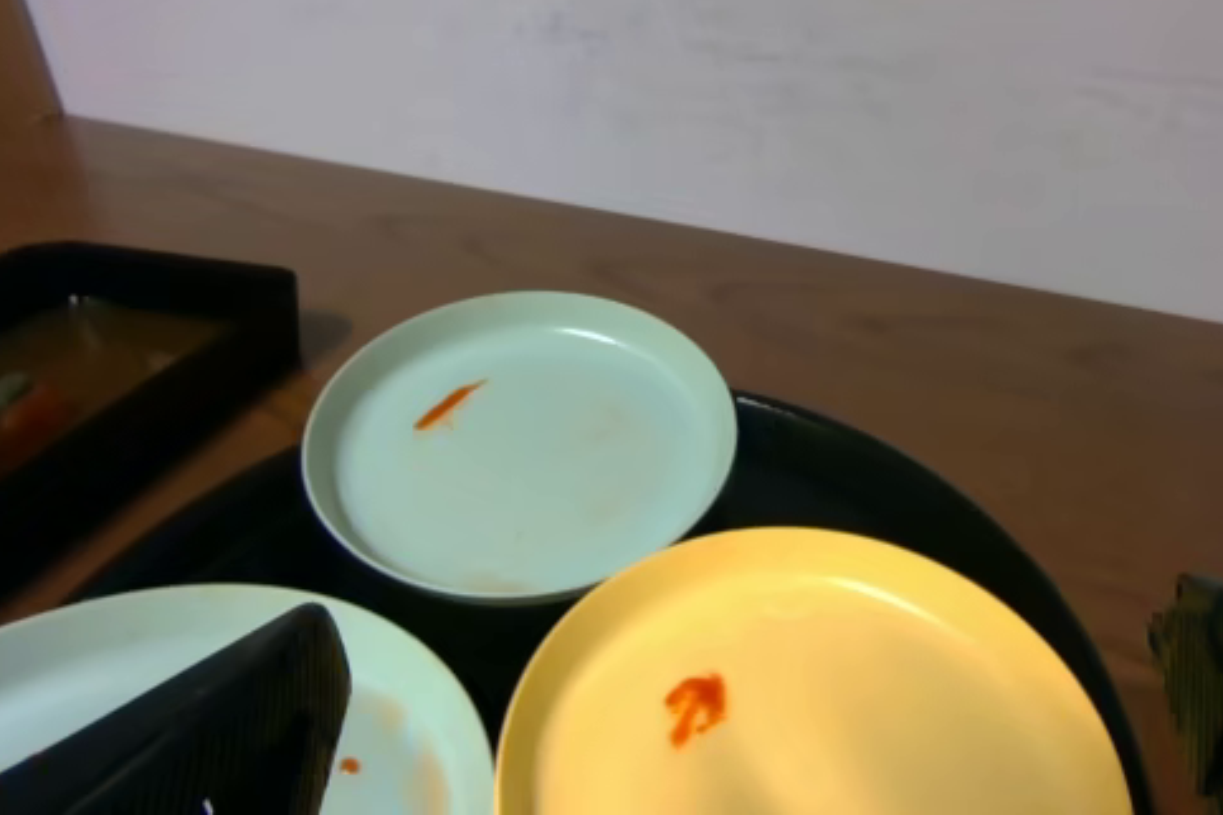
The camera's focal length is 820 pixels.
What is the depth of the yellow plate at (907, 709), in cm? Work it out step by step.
Physical size ≈ 17.8 cm
Edge pixels: (525, 671), (1067, 671)
Size in pixels = 1067 - 525 = 542 px
Distance = focal length · physical size / size in pixels = 820 · 17.8 / 542 = 26.9 cm
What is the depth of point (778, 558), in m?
0.322
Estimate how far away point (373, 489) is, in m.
0.345
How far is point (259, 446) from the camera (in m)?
0.396
